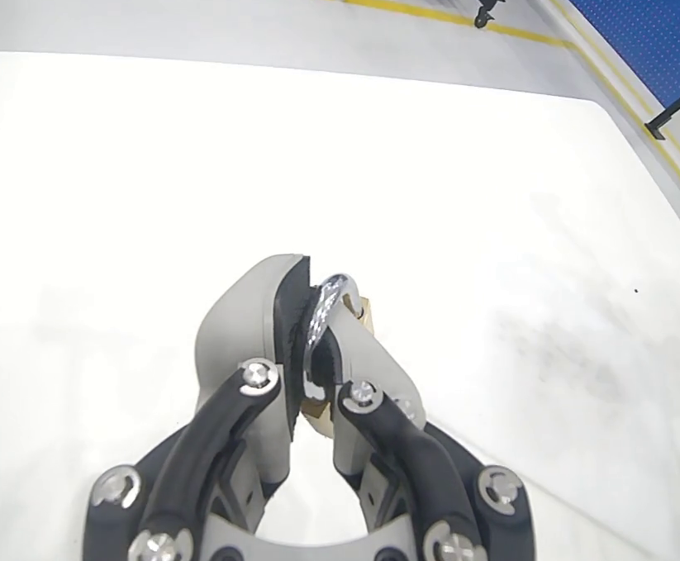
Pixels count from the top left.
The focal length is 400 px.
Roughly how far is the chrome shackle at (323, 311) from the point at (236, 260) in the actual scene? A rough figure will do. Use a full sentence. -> The distance of the chrome shackle at (323, 311) from the point at (236, 260) is about 7 in.
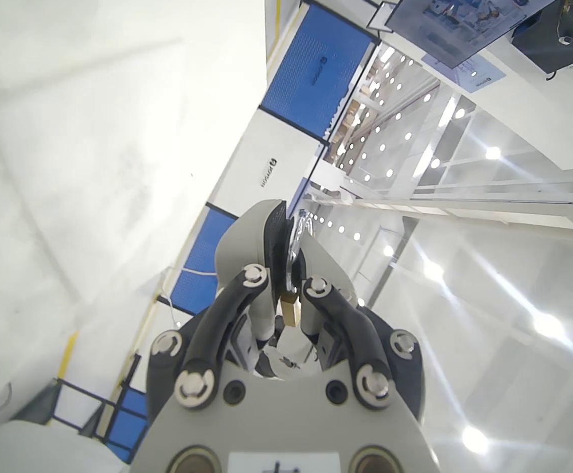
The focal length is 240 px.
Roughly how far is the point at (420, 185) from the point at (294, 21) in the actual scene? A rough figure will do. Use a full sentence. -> The distance of the point at (420, 185) from the point at (294, 21) is about 135 in.
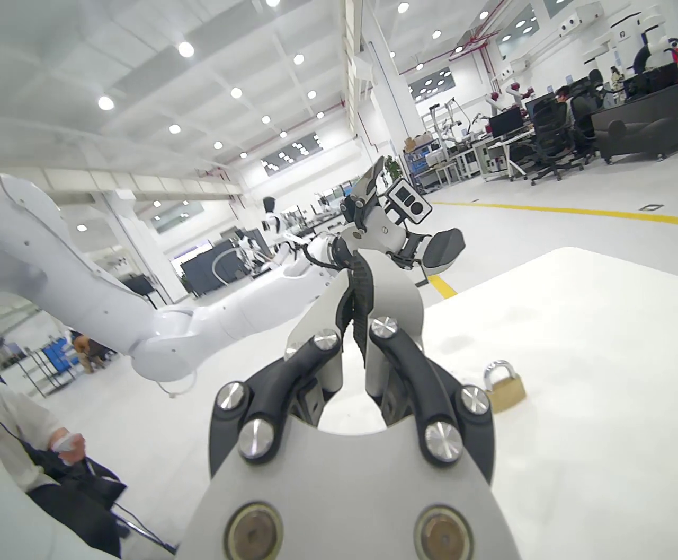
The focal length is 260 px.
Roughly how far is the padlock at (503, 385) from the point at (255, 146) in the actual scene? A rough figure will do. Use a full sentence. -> The distance of the padlock at (503, 385) from the point at (255, 146) is about 269 in.
